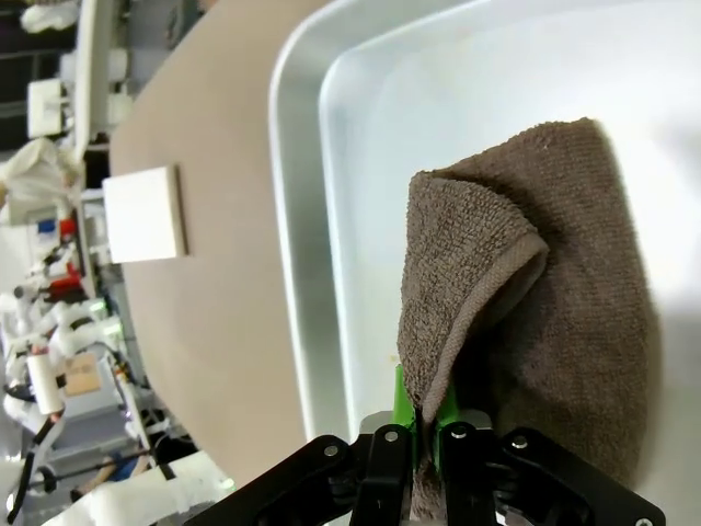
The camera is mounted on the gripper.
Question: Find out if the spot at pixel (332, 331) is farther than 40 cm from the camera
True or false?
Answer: false

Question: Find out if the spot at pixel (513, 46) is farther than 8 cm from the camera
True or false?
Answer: true

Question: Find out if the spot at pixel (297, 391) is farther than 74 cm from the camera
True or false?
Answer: false

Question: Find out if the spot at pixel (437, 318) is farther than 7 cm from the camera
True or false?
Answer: true

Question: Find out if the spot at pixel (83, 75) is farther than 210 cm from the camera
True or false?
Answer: false

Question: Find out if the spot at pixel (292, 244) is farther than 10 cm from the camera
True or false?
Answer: true

